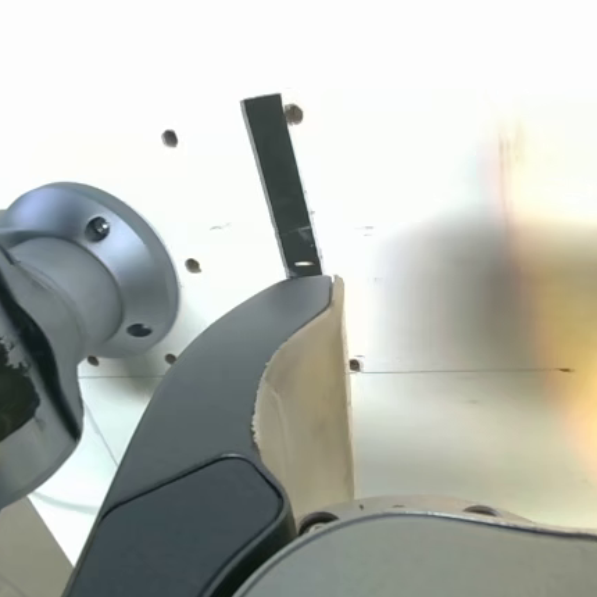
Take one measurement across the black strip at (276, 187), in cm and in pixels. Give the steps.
Physical size ~ 1.9 cm
Endpoints: (264, 191), (301, 181)
Size in pixels = sqrt((301 - 264)**2 + (191 - 181)**2) = 38 px
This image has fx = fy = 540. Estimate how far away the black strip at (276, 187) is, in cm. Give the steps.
Depth = focal length * physical size / size in pixels = 540 * 1.9 / 38 = 27.0 cm
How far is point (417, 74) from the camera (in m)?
0.222
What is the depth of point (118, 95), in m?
0.255
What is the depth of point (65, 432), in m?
0.246
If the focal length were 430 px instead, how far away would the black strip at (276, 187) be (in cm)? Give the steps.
Depth = focal length * physical size / size in pixels = 430 * 1.9 / 38 = 21.5 cm
